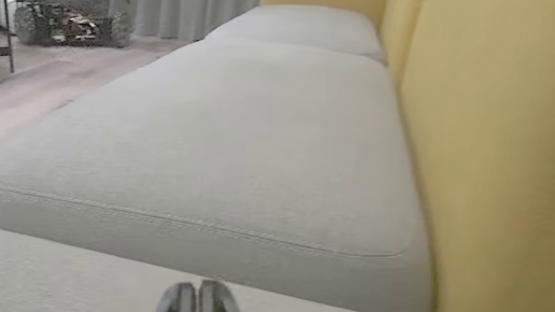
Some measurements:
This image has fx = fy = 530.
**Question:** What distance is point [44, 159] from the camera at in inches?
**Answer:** The depth is 23.3 inches.

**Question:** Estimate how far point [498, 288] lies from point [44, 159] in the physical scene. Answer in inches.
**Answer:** Best guess: 19.1 inches.

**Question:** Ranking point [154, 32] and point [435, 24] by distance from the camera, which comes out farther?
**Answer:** Looks like point [154, 32].

